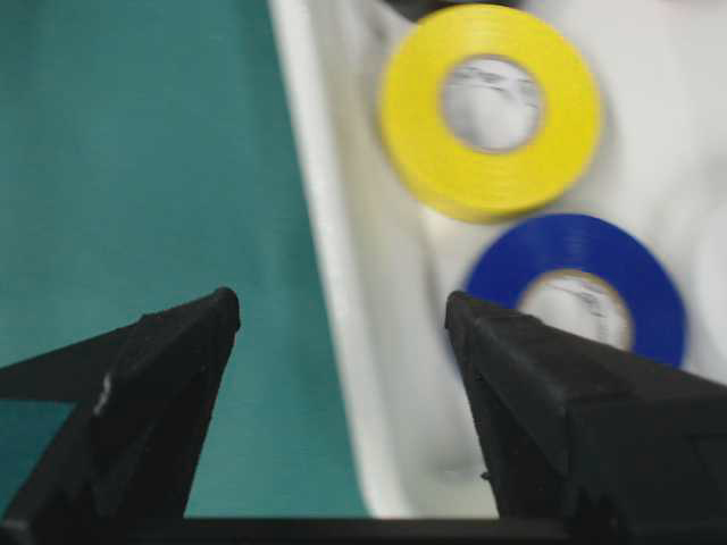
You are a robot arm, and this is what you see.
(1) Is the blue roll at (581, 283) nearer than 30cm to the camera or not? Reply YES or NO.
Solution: YES
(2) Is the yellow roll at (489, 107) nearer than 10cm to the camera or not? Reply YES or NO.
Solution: NO
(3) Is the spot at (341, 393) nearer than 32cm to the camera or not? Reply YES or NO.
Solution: YES
